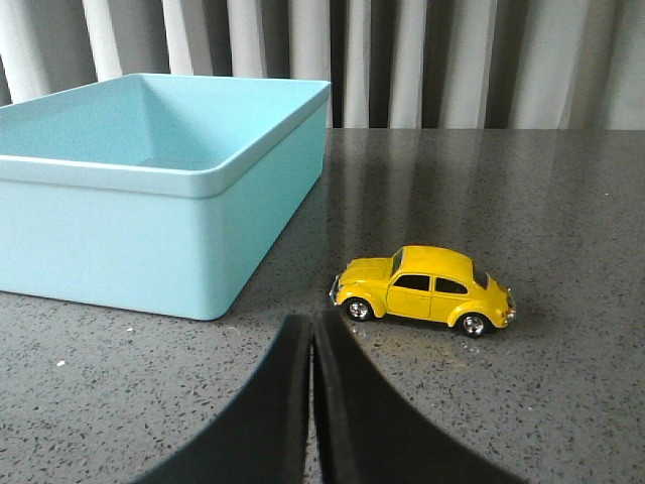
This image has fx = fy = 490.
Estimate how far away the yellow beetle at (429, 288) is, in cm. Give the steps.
Physical size: about 10.7 cm
Opposite edges: (338, 275), (513, 300)
Apparent size = sqrt((513 - 338)^2 + (300 - 275)^2) = 177 px
Distance from the camera = focal length * physical size / apparent size = 490 * 10.7 / 177 = 29.6 cm
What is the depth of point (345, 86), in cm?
74.9
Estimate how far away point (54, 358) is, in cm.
28.3
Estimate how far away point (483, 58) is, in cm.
70.2
